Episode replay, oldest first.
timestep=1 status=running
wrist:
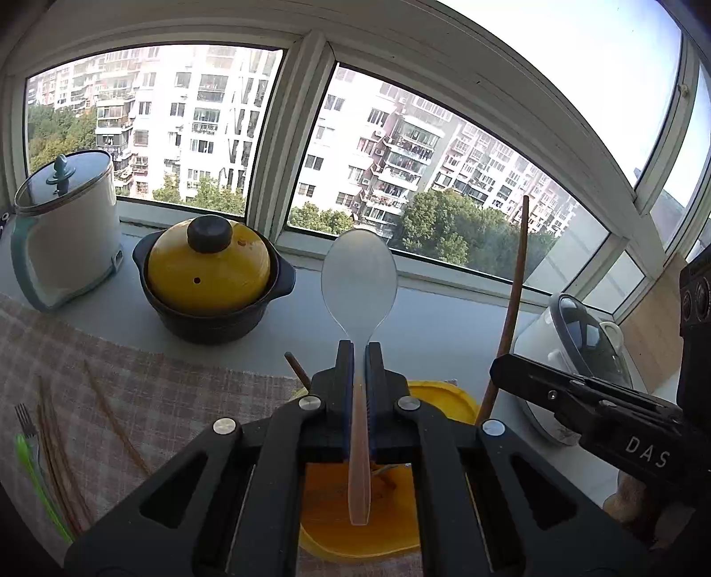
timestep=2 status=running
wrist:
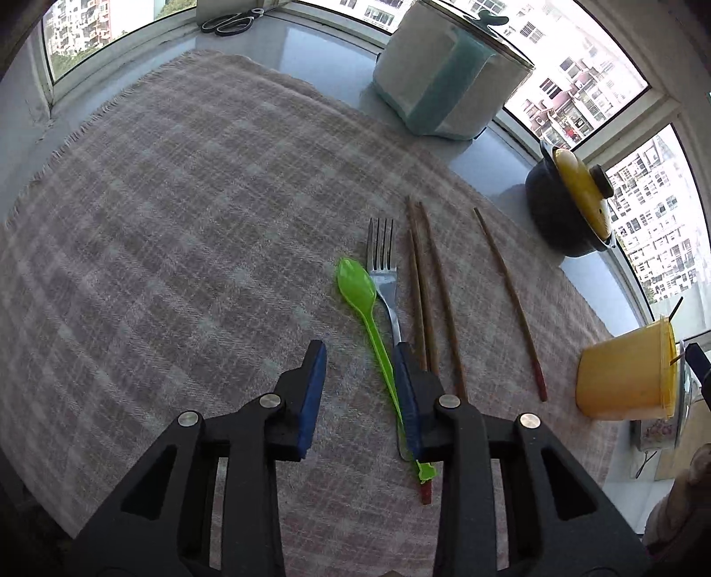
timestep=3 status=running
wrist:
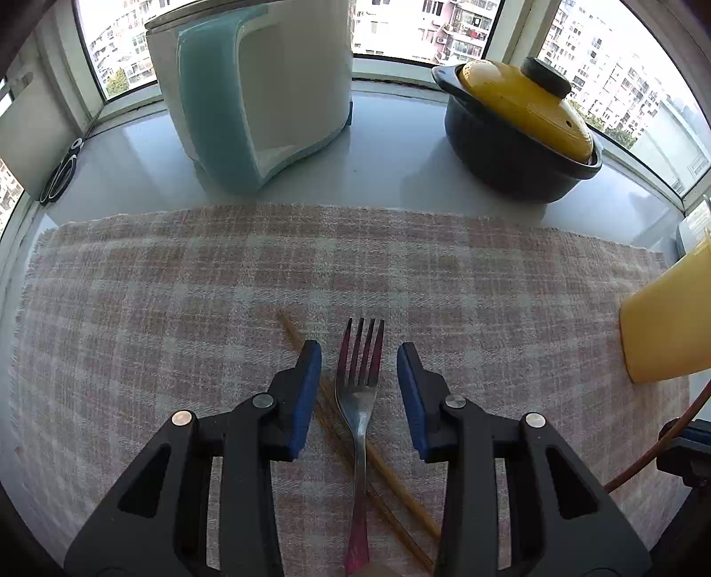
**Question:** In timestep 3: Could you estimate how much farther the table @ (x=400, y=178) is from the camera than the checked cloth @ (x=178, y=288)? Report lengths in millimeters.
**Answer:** 57 mm

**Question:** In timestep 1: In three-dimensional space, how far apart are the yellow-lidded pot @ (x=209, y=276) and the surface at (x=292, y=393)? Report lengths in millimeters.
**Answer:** 152 mm

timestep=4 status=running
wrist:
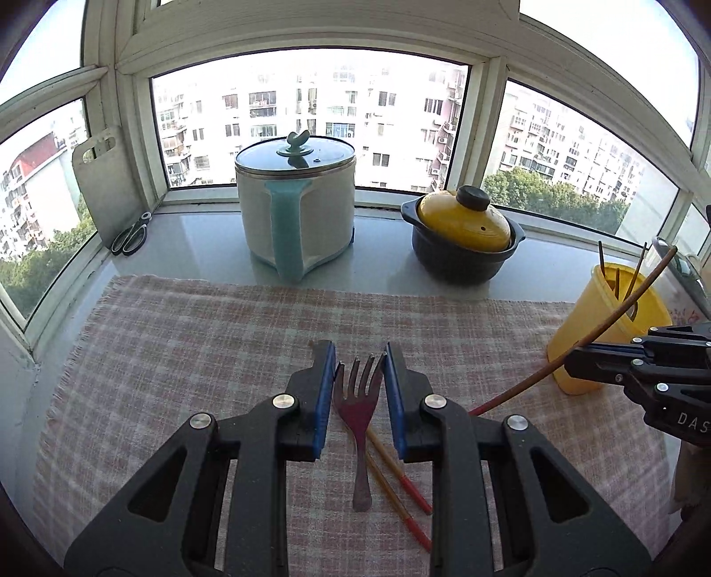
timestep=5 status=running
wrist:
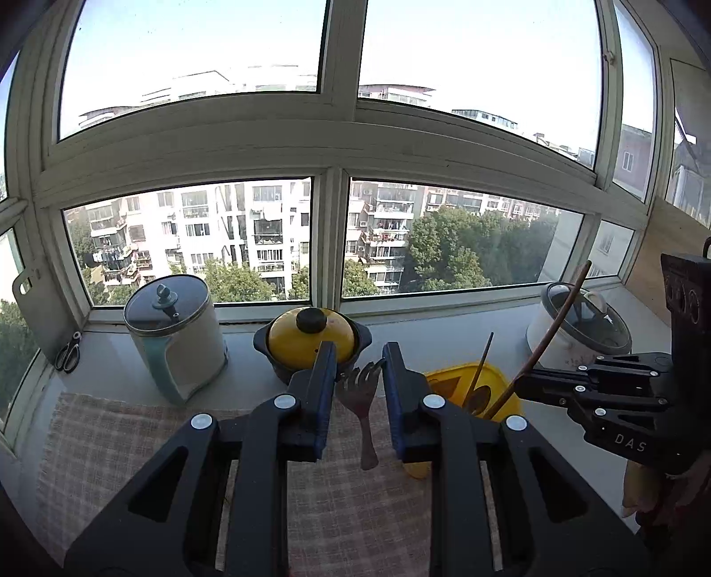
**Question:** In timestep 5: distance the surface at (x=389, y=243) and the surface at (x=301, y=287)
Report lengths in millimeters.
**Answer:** 221 mm

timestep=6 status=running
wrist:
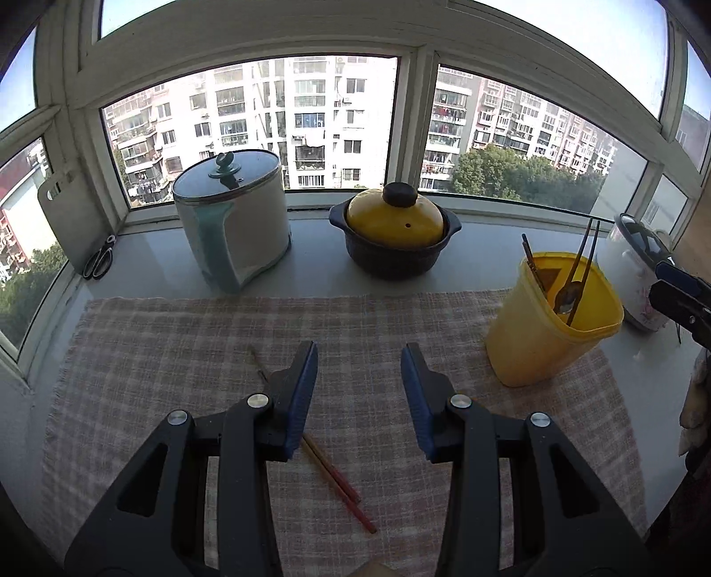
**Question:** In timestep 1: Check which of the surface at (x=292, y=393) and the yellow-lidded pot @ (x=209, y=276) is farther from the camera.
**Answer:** the surface at (x=292, y=393)

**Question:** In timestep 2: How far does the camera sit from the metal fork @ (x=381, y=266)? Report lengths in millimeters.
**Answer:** 205 mm

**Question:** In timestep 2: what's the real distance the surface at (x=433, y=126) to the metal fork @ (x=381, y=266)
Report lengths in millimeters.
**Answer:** 160 mm

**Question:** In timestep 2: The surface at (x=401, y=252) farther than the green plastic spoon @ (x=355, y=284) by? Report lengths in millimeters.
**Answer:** 31 mm

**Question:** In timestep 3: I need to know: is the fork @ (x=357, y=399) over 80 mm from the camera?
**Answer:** yes

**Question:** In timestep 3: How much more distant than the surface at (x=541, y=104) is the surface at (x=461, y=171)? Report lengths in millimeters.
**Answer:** 85 mm

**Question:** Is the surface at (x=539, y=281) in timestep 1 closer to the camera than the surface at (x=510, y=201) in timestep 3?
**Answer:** no

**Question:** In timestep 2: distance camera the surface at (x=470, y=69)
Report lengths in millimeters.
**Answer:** 170 mm

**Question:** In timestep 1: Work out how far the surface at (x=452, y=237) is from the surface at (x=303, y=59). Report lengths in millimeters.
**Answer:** 414 mm

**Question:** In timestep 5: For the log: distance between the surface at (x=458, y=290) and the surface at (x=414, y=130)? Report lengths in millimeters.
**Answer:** 462 mm

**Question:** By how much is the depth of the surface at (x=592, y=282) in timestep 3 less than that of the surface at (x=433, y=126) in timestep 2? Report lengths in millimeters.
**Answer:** 48 mm

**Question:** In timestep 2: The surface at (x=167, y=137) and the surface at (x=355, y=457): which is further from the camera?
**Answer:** the surface at (x=167, y=137)

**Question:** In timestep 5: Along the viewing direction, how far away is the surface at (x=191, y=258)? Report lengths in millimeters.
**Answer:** 503 mm

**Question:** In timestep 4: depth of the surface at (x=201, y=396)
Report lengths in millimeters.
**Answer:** 233 mm

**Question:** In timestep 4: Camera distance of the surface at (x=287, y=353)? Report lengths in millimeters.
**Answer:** 284 mm

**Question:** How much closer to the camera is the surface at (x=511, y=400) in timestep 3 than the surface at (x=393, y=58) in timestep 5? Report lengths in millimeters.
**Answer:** 244 mm

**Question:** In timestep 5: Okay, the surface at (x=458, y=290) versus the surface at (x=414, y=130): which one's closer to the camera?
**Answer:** the surface at (x=414, y=130)

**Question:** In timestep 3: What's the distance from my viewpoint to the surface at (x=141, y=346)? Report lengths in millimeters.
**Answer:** 139 mm

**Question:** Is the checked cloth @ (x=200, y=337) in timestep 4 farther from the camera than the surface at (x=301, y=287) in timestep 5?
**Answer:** no

